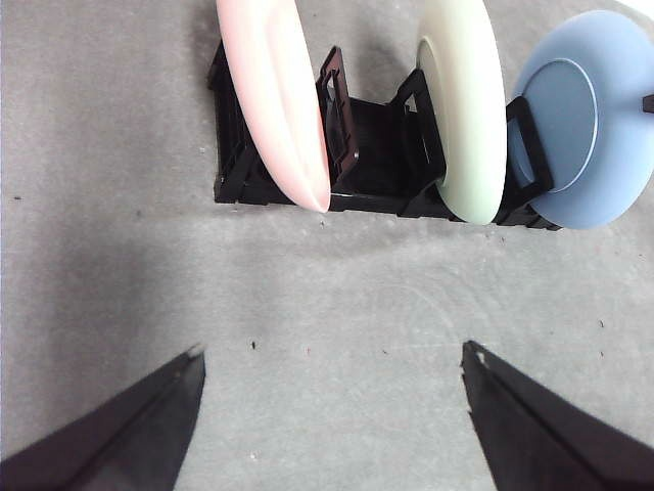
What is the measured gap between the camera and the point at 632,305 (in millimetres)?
550

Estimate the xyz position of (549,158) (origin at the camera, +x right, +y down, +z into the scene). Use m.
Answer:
(0.199, -0.081, 0.432)

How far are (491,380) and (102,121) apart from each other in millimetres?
337

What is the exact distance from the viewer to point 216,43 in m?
0.416

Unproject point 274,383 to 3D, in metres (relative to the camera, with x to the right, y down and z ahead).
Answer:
(-0.043, 0.097, 0.328)

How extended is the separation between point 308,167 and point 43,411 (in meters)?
0.207

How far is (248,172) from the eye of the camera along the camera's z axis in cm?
33.1

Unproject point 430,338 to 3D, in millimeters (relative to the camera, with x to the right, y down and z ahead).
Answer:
(83, 80, 401)

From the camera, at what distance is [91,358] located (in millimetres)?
284

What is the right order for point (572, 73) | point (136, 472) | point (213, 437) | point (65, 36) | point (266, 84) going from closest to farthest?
1. point (136, 472)
2. point (266, 84)
3. point (213, 437)
4. point (65, 36)
5. point (572, 73)

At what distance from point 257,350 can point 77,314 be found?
117mm

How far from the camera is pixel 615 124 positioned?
356 mm

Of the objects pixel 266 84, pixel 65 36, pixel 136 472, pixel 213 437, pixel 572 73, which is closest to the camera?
pixel 136 472

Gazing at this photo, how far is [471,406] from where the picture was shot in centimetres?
11.4

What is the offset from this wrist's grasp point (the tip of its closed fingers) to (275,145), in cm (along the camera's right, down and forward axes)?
(-3.4, -8.5, 13.5)

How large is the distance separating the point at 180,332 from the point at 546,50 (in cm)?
39.2

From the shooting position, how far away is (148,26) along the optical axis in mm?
390

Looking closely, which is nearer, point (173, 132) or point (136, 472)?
point (136, 472)

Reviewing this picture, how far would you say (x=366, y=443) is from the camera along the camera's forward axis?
34.2 centimetres

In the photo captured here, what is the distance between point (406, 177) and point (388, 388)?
19.1cm

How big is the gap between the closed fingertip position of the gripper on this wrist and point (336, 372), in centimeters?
23.8

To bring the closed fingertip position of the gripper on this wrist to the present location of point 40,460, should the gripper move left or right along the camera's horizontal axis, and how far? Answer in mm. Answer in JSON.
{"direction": "left", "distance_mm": 48}

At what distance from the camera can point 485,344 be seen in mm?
427

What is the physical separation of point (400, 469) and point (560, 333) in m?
0.236

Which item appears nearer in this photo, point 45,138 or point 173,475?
point 173,475

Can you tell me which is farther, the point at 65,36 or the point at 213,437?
the point at 65,36

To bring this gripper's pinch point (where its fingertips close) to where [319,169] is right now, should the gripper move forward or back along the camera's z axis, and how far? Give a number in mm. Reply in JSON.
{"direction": "forward", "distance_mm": 181}
